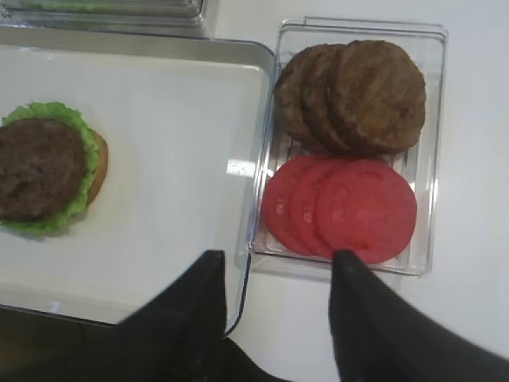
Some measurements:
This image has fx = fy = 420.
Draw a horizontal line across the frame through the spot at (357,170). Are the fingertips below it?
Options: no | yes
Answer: yes
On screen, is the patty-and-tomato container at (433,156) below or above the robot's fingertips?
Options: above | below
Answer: above
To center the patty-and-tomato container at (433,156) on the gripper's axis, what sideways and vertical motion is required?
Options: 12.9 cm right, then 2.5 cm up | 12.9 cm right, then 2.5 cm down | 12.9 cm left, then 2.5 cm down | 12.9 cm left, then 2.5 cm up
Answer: 12.9 cm right, then 2.5 cm down
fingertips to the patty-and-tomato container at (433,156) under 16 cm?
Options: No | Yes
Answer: No
